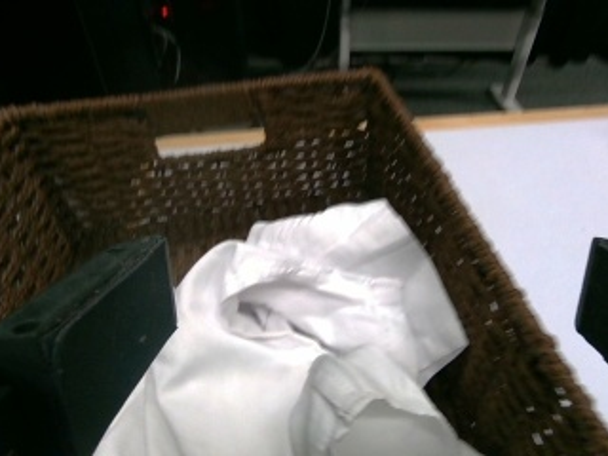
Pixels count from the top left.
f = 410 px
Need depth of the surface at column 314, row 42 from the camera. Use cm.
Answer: 177 centimeters
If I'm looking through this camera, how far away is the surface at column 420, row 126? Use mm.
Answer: 487 millimeters
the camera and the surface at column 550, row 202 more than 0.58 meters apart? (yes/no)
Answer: No
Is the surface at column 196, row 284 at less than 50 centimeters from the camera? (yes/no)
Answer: Yes
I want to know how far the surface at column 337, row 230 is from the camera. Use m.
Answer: 0.25 meters
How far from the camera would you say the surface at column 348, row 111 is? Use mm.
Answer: 324 millimeters
